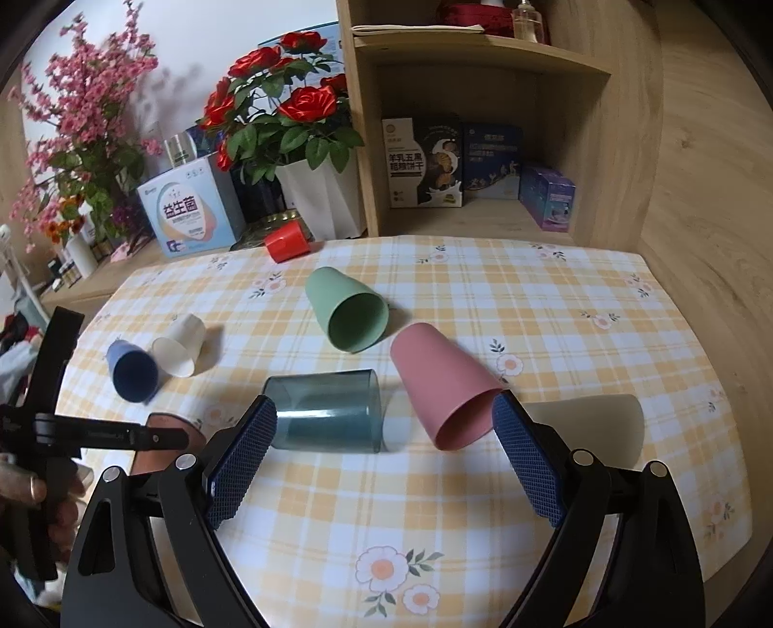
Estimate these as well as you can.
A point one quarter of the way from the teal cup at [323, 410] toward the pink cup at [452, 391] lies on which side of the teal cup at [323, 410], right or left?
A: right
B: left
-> A: right
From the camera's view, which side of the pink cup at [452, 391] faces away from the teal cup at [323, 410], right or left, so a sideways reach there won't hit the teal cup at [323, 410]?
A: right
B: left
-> A: right
